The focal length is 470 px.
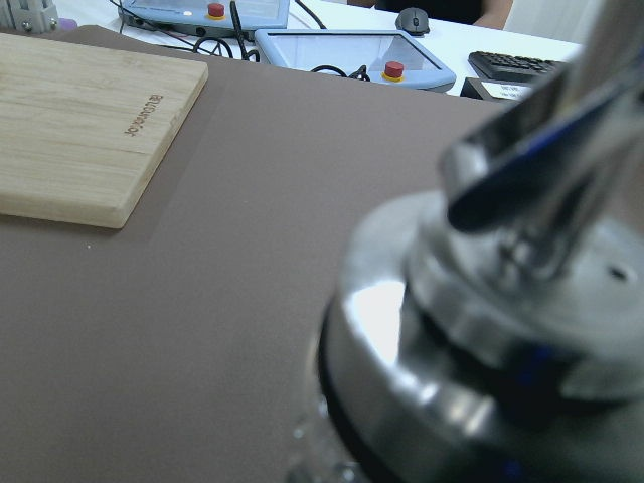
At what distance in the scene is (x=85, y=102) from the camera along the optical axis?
373mm

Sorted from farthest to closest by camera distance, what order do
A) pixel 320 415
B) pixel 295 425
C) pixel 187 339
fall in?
pixel 187 339
pixel 295 425
pixel 320 415

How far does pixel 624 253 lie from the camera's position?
0.427 feet

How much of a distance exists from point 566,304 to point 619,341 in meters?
0.01

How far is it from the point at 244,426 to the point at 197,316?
0.222 feet

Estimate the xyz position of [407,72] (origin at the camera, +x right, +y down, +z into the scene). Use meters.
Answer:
(0.132, -0.264, 0.734)

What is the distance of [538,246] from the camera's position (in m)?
0.11

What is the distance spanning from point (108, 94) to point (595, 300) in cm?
39.2

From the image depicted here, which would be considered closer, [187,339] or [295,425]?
[295,425]

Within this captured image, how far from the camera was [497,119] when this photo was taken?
11.3cm

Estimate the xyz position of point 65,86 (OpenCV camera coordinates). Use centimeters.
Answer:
(-21.5, -12.9, 38.9)

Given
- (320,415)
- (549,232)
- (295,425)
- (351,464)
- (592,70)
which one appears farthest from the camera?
(295,425)

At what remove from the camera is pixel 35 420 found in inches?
7.87

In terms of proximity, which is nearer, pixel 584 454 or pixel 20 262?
pixel 584 454

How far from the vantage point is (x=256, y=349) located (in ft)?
0.79

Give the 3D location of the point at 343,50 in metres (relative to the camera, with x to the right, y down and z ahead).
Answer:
(0.034, -0.320, 0.786)

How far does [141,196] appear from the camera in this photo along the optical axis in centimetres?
31.9

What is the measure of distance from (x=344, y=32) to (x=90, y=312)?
0.76m

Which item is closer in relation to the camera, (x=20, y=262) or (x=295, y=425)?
(x=295, y=425)

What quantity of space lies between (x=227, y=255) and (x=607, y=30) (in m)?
0.24

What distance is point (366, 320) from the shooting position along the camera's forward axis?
0.13 m

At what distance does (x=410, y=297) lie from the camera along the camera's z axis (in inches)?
5.09

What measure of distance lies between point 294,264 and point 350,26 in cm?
82.6
